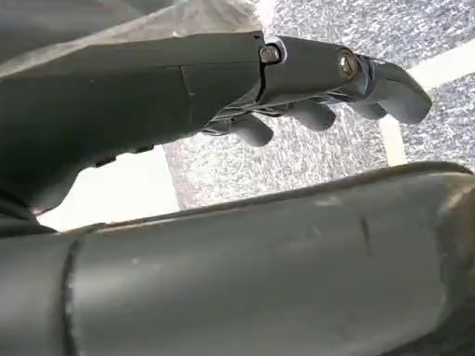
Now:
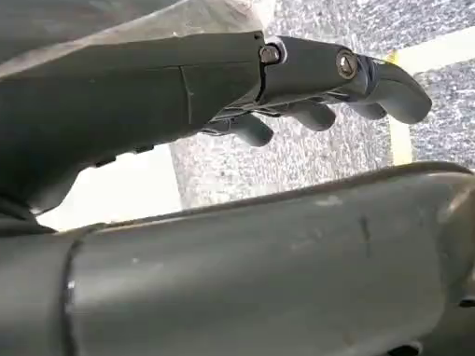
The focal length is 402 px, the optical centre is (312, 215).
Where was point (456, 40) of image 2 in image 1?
[439, 63]
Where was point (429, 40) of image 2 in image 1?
[414, 66]
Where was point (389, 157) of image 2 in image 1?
hidden
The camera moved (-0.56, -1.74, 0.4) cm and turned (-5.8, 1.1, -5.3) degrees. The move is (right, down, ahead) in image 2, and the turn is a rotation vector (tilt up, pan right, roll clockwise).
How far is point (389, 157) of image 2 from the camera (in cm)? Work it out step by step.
In image 1: hidden, so can't triangulate
Estimated depth ≈ 66.6 cm
